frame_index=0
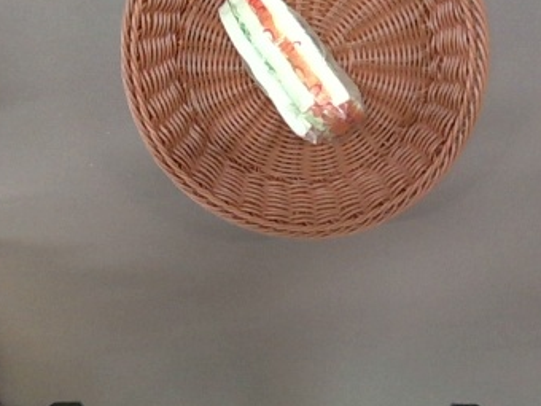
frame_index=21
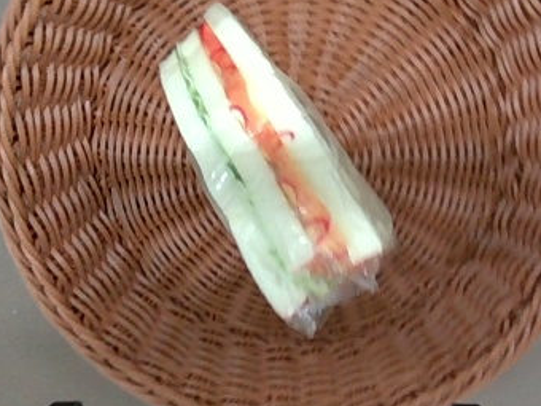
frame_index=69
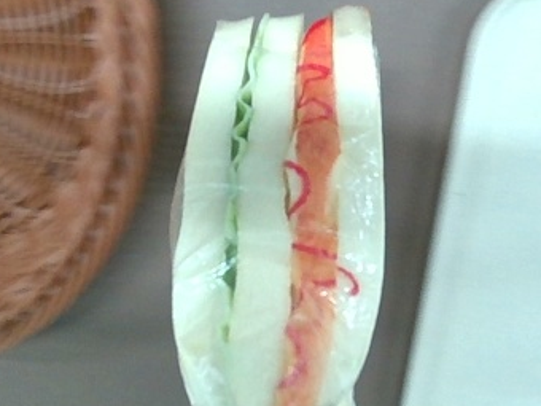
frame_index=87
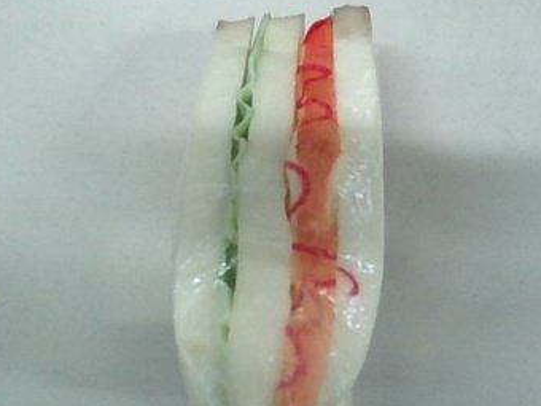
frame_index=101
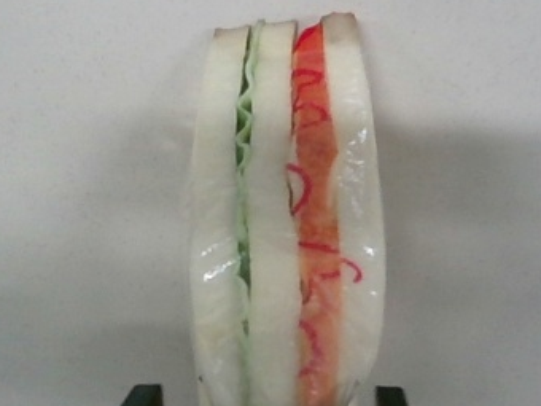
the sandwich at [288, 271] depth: 0.143 metres
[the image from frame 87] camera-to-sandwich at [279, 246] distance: 0.128 metres
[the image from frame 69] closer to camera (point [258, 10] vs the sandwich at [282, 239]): the sandwich at [282, 239]
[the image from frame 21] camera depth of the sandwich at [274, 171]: 0.244 metres
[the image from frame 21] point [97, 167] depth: 0.342 metres
